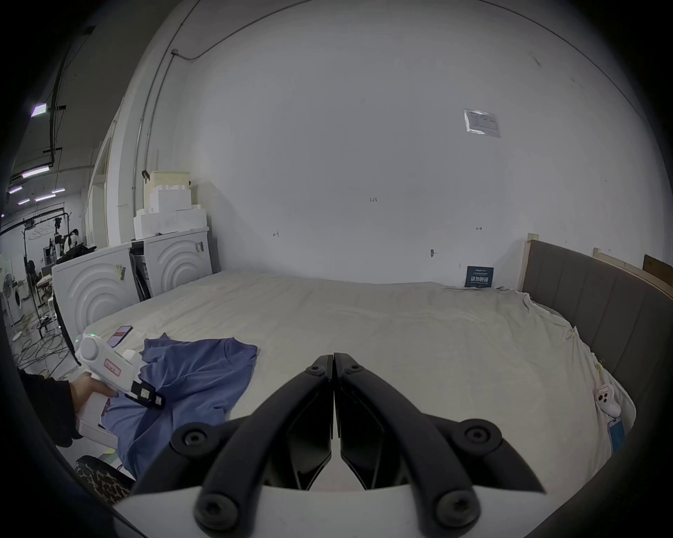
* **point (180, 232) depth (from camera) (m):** 1.076
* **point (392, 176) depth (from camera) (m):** 0.983
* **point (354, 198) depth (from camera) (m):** 1.075
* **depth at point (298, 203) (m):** 1.180
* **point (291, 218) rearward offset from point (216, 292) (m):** 0.297
